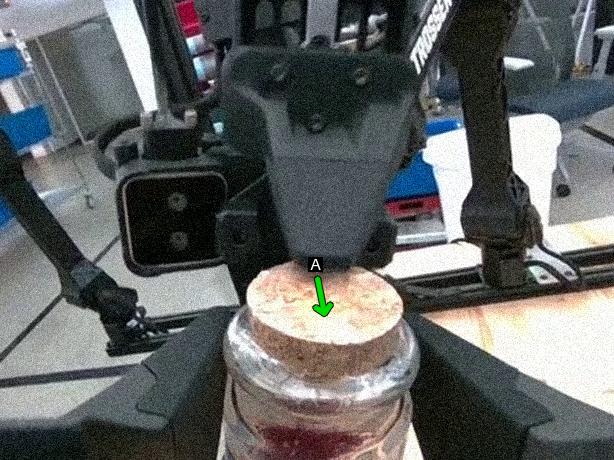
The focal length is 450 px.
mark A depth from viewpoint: 85 millimetres.
